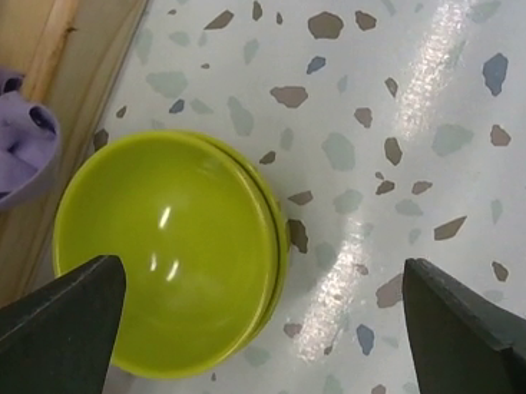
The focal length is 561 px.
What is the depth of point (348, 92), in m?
0.289
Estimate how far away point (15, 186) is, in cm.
26.9
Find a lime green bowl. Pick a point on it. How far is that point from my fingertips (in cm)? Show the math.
Where the fingertips would meet: pixel (261, 269), depth ≈ 14.8 cm
Lime green bowl: pixel (169, 260), depth ≈ 29.0 cm
Forward = object depth - fingertip depth = 29.0 - 14.8 = 14.2 cm
Right of the fingertips ≈ -5.6 cm
Down from the fingertips ≈ 1.9 cm
Straight-line distance = √(forward² + right² + down²) = √(14.2² + (-5.6)² + 1.9²) = 15.4 cm
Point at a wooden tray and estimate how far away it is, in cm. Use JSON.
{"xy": [40, 45], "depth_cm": 28.4}
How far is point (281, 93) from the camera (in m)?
0.301
